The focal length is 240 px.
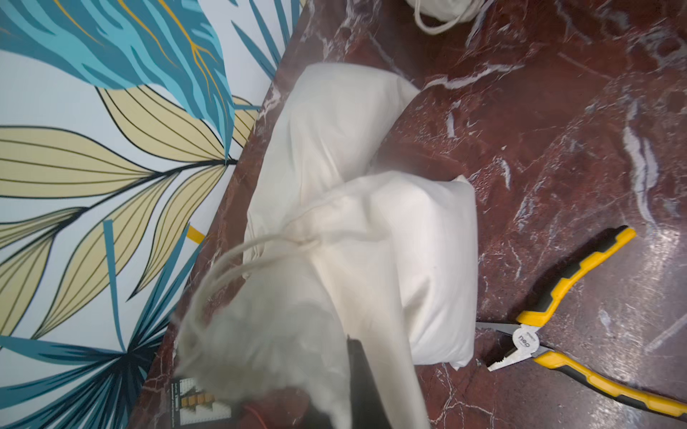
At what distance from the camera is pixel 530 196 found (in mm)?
264

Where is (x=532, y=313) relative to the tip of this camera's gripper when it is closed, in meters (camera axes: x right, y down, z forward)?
(0.182, 0.039, 0.136)

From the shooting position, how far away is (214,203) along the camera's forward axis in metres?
0.46

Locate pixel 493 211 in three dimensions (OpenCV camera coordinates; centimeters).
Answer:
(17.2, -0.2, 27.4)

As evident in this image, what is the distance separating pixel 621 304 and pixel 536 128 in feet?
0.59

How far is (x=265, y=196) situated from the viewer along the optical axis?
26.1 centimetres

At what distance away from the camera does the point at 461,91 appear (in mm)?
316

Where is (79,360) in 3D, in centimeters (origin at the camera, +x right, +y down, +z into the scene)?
(-38.6, 20.0, 35.0)

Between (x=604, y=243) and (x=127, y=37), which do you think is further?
(x=127, y=37)

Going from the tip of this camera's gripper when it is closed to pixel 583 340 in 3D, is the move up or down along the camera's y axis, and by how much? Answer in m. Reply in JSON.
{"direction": "down", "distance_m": 0.061}

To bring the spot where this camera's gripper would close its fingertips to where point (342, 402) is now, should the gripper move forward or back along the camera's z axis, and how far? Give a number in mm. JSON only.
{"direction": "back", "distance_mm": 29}

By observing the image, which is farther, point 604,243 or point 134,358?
point 134,358

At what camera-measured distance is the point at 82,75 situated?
0.28m

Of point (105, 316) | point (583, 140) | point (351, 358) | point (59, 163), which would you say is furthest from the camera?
point (105, 316)

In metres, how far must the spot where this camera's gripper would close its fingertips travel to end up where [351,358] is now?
0.02

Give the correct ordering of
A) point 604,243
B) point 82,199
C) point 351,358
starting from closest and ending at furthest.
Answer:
1. point 351,358
2. point 604,243
3. point 82,199

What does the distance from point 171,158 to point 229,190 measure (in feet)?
0.34

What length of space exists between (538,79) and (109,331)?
2.229 ft

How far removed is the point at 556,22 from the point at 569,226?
0.761 ft

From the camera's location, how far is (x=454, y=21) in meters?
0.23

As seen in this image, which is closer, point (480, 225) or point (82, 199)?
point (480, 225)

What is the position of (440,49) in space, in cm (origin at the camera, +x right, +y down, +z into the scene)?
(13.8, -21.7, 33.9)

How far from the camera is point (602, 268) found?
23.0 centimetres

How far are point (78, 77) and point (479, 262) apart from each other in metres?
0.50

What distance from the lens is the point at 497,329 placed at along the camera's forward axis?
24.2 centimetres

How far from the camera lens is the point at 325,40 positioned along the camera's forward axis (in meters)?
0.43

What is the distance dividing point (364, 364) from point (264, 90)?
513mm
